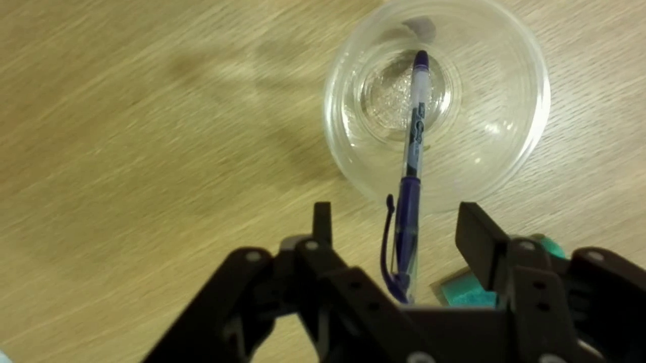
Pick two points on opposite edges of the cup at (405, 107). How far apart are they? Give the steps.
True span ≈ 13.8 cm
Edge pixels: (323, 107), (549, 107)
Span in pixels = 549 - 323 = 226 px
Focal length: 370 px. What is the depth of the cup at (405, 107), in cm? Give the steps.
Depth = focal length · true span / span in pixels = 370 · 13.8 / 226 = 22.6 cm
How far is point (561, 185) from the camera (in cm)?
24.6
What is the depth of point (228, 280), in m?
0.103
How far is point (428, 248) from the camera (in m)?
0.260
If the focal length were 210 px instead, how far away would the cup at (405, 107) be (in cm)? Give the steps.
Depth = focal length · true span / span in pixels = 210 · 13.8 / 226 = 12.8 cm
